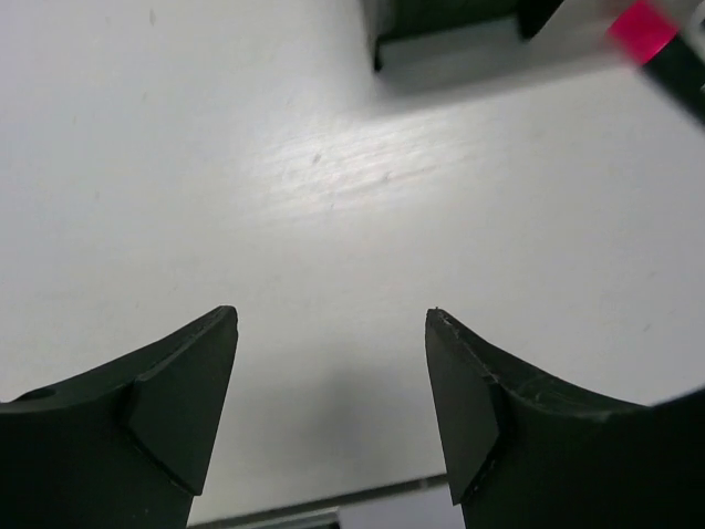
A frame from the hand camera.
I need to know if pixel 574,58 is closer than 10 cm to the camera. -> No
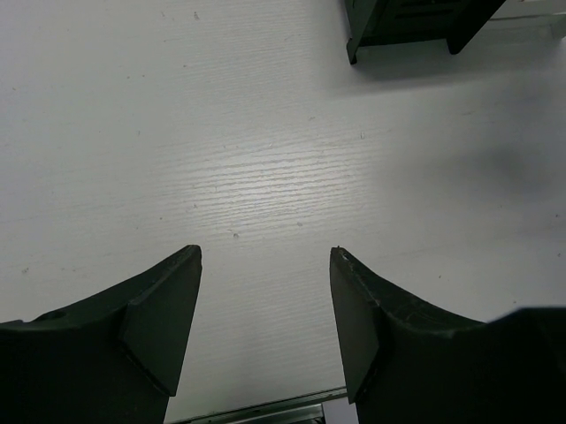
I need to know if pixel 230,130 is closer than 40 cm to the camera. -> Yes
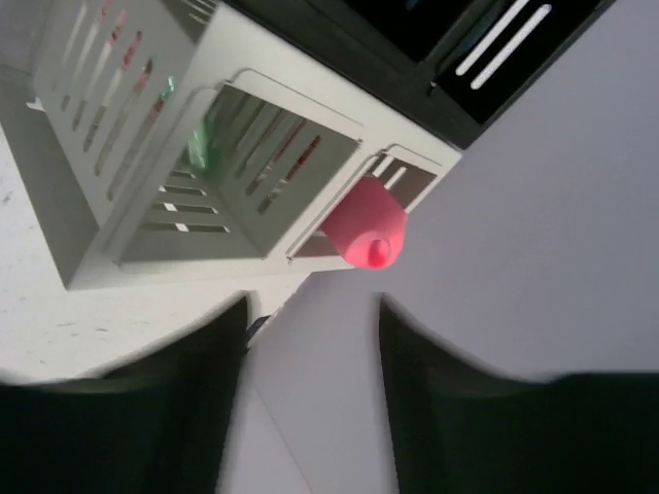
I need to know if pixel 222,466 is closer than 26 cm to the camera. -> Yes
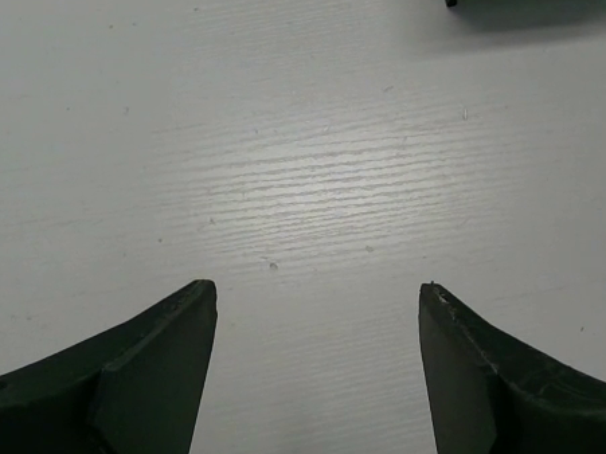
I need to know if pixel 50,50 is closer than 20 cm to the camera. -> No
